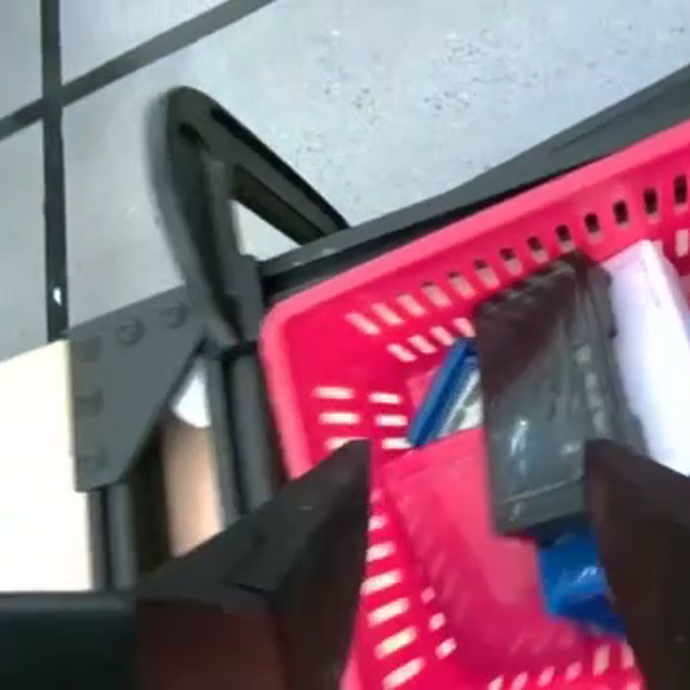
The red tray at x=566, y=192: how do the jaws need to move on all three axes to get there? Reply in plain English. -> You'd move 0.021 m right, 0.043 m up and 0.036 m forward.
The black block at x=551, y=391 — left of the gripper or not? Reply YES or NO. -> NO.
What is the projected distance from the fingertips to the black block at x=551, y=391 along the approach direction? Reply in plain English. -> Approximately 0.026 m.
